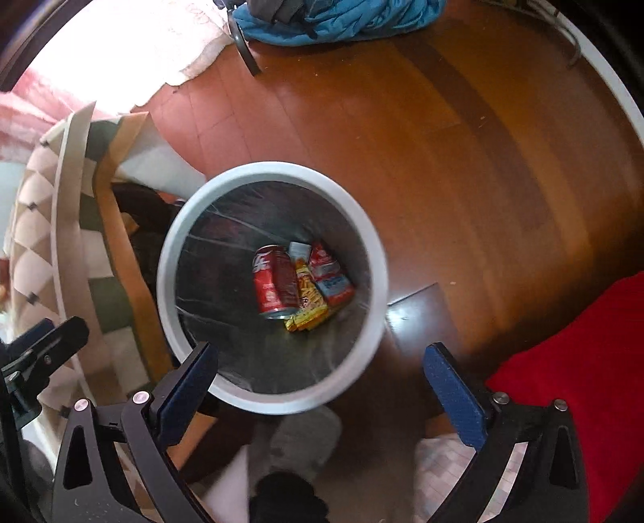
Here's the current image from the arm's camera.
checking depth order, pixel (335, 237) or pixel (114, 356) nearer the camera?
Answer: Pixel (114, 356).
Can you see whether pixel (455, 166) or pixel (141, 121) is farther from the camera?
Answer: Pixel (455, 166).
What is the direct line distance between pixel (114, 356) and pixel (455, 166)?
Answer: 0.639 m.
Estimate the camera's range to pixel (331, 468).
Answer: 0.467 m.
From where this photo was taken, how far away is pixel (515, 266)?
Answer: 0.397 m.
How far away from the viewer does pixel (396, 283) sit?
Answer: 0.450 m.
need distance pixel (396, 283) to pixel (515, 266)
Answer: 0.271 m.
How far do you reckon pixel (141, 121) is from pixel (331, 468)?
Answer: 0.834 m.
